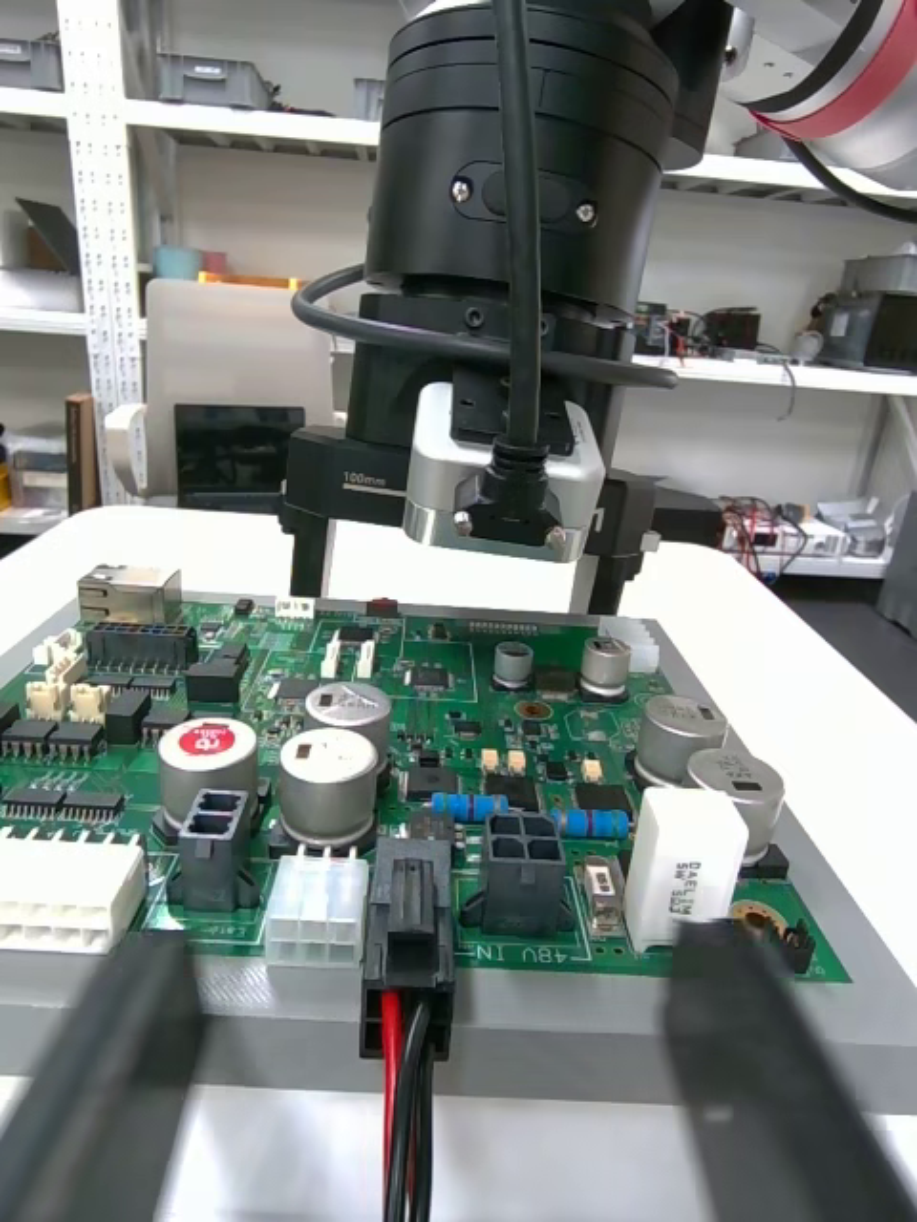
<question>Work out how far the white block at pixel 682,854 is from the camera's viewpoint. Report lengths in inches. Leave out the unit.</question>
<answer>4.6</answer>
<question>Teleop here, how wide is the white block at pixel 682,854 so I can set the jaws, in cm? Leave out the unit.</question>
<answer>1.6</answer>
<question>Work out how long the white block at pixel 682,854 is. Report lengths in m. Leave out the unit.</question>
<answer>0.025</answer>
